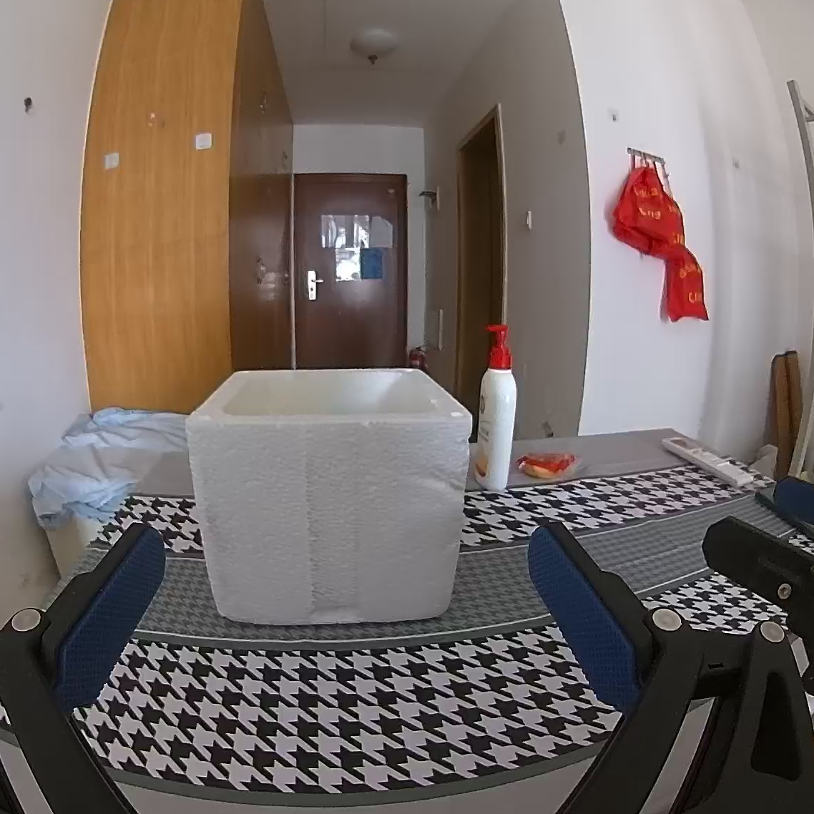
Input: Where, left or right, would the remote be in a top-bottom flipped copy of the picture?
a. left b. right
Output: b
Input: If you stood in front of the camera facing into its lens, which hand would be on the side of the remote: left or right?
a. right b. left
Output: b
